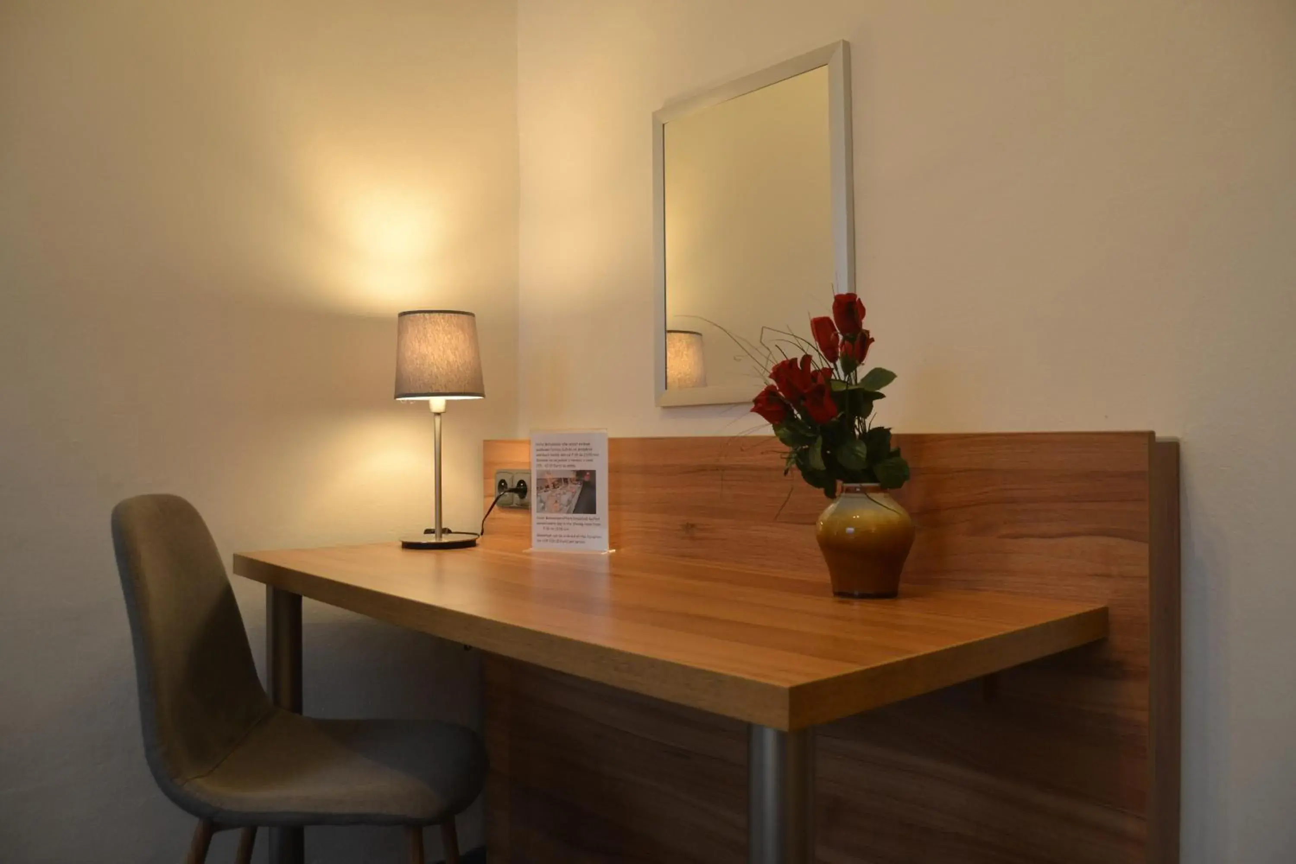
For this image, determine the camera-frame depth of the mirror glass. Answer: 2.8 meters.
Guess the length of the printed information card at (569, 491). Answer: 0.3 meters.
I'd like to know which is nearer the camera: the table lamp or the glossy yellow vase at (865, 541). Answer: The glossy yellow vase.
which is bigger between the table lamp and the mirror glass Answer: The mirror glass.
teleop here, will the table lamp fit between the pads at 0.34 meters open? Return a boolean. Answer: True
